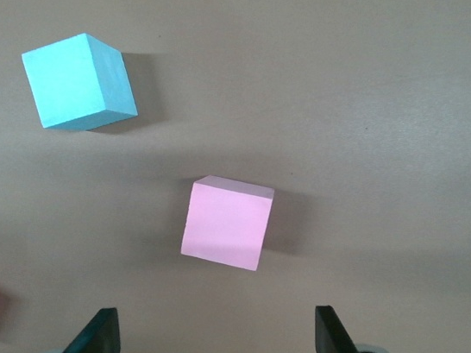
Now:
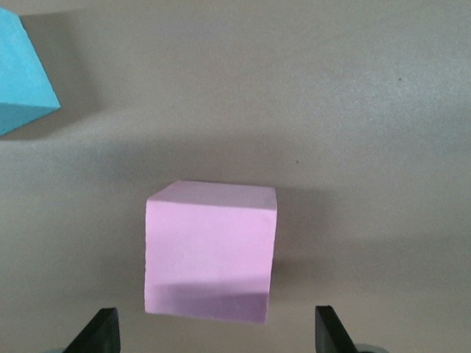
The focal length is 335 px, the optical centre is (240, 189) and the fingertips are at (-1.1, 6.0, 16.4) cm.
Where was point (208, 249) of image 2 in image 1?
[226, 218]
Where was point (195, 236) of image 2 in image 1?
[219, 208]
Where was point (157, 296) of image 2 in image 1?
[189, 244]
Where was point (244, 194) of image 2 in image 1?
[253, 189]
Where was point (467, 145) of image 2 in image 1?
[406, 178]
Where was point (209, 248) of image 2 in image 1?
[227, 218]
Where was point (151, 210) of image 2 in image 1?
[195, 188]
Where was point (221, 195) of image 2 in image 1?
[238, 187]
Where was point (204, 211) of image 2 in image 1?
[228, 194]
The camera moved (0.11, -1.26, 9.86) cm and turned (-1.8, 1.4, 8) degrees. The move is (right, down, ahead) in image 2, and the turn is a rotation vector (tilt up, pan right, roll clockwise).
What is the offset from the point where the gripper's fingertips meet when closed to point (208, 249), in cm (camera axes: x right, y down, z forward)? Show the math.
In image 1: (226, 218)
Lens distortion: small
Corrected for the turn = (226, 218) rotated by (1.8, -1.4, -8) degrees = (221, 210)
Shift in y = 210 − 249 = -39 px
Pixels from centre = 210 − 189 = 21 px
Depth = (focal length × move down − pixels from centre × move ahead) / shift = (335 × (-1.26) − 21 × 9.86) / (-39) = (-422.1 − 207.06) / (-39) = -629.16 / (-39) = 16.1 cm
Right of the camera = (x − centre x) × depth / focal length = (208 − 240) × 16.1 / 335 = -1.5 cm
Down from the camera = (y − centre y) × depth / focal length = (249 − 189) × 16.1 / 335 = 2.9 cm
From the fingertips = (right, down, depth) − fingertips = (-1.5, 2.9, 16.1) − (-1.1, 6.0, 16.4) = (-0.4, -3.1, -0.3) cm
Is that point where the fingertips would close? no
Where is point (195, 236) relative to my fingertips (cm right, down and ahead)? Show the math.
In image 1: (219, 208)
Lens distortion: small
Corrected for the turn = (219, 208) rotated by (1.8, -1.4, -8) degrees = (213, 201)
Shift in y = 201 − 236 = -35 px
Pixels from centre = 201 − 189 = 12 px
Depth = (focal length × move down − pixels from centre × move ahead) / shift = (335 × (-1.26) − 12 × 9.86) / (-35) = (-422.1 − 118.32) / (-35) = -540.42 / (-35) = 15.4 cm
Right of the camera = (x − centre x) × depth / focal length = (195 − 240) × 15.4 / 335 = -2.1 cm
Down from the camera = (y − centre y) × depth / focal length = (236 − 189) × 15.4 / 335 = 2.2 cm
From the fingertips = (right, down, depth) − fingertips = (-2.1, 2.2, 15.4) − (-1.1, 6.0, 16.4) = (-1.0, -3.8, -1.0) cm
Is that point where the fingertips would close? no
